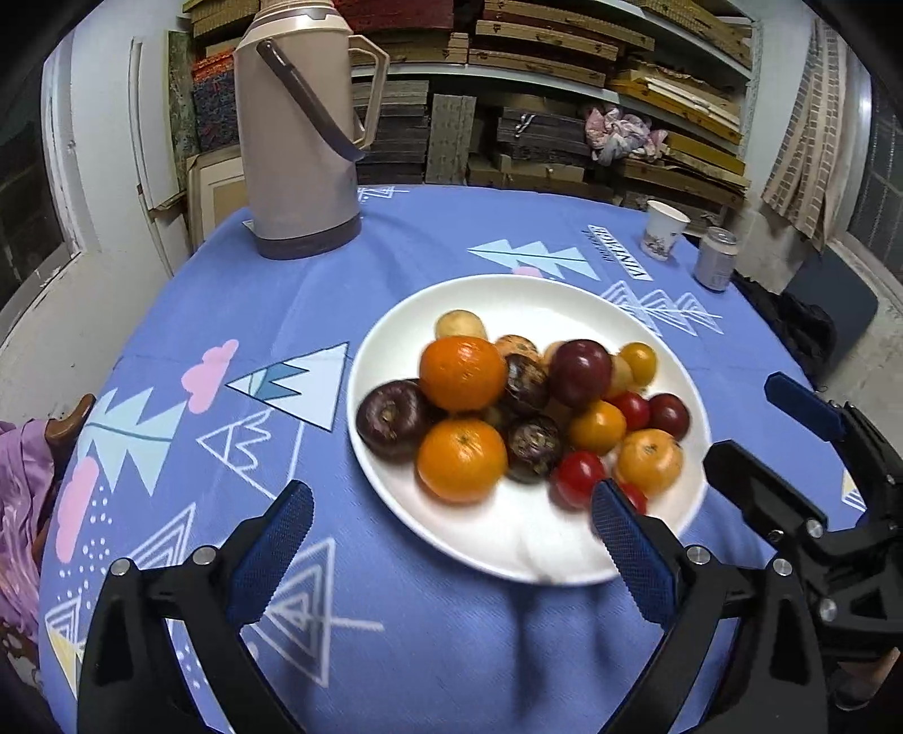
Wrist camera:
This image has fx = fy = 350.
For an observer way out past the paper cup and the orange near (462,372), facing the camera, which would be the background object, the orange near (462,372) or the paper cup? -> the orange
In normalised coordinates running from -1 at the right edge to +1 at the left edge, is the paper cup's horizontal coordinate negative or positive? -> negative
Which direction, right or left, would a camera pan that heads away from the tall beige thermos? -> right
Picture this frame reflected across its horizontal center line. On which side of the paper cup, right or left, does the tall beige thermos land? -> left
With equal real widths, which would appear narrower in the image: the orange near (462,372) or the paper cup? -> the paper cup
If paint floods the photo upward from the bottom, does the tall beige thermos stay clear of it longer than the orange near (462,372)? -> yes
